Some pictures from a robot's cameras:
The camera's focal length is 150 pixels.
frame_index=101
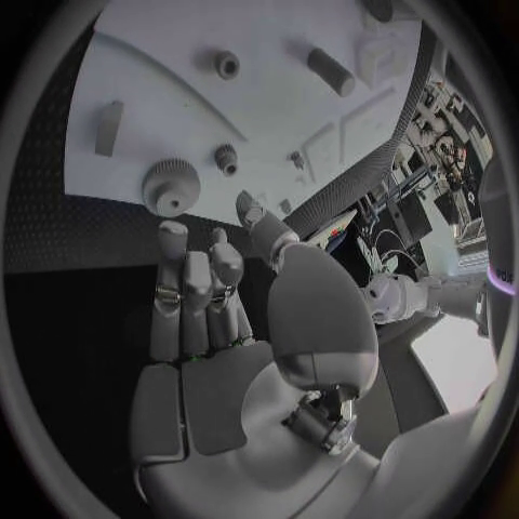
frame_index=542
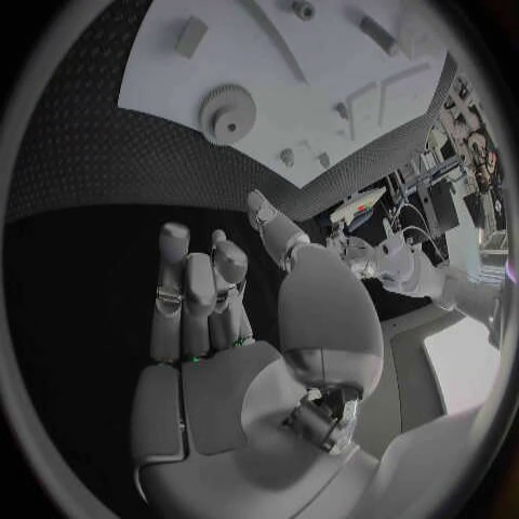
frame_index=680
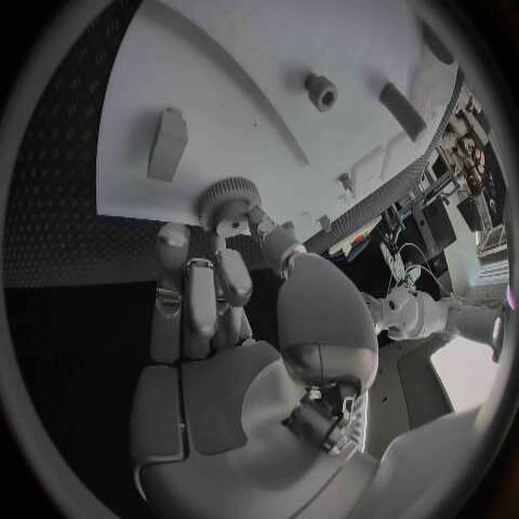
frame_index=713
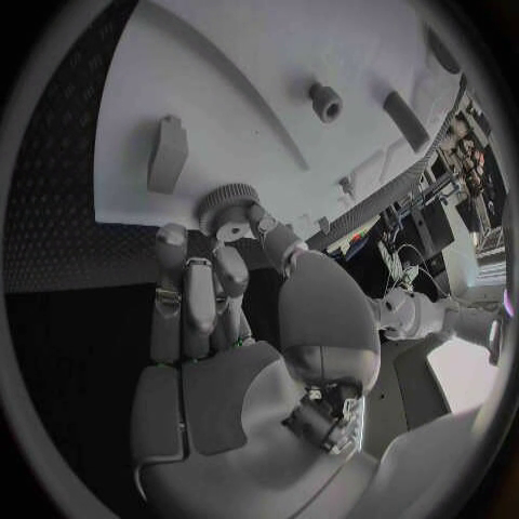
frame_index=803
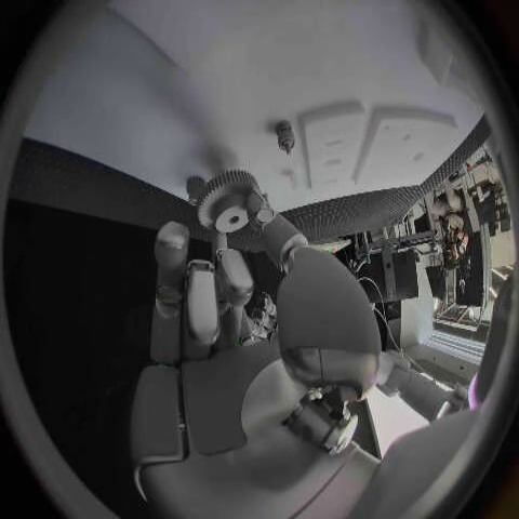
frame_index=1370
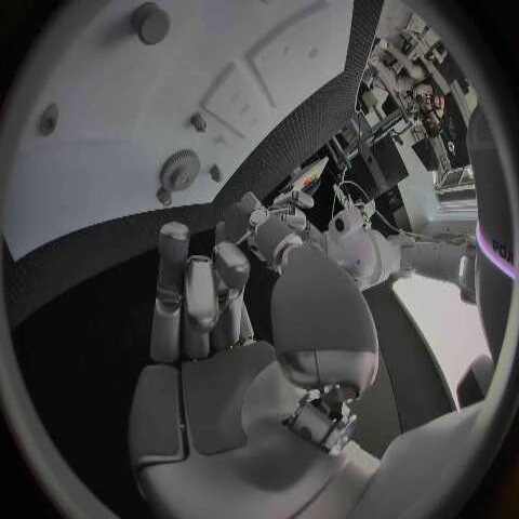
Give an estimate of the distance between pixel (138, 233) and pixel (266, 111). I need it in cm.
28.7
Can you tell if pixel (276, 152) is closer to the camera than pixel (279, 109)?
no
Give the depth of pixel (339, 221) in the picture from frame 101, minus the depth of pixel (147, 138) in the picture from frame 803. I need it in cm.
118.4
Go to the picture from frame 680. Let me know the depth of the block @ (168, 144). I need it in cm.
4.5
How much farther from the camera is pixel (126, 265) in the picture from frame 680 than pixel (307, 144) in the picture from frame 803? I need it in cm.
3.3
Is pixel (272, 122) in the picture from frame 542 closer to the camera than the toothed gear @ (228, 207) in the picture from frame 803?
no
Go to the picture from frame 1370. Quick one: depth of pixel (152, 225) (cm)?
24.6
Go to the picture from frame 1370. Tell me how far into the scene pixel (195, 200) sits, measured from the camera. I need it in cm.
29.3
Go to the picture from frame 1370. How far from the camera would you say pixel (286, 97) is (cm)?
17.9
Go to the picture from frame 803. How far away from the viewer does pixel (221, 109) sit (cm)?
7.9
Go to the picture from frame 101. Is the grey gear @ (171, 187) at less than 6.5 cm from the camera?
no
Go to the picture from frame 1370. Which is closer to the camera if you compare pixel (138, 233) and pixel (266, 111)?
pixel (266, 111)
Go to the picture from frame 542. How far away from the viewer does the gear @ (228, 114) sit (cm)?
11.0
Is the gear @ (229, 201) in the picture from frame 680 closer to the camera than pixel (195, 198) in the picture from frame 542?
yes
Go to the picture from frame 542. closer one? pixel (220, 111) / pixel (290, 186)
pixel (220, 111)
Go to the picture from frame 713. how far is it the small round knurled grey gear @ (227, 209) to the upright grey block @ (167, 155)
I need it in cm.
7.3
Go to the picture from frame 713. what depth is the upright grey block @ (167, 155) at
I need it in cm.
4.4
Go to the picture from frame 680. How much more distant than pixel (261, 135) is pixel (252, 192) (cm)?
3.1
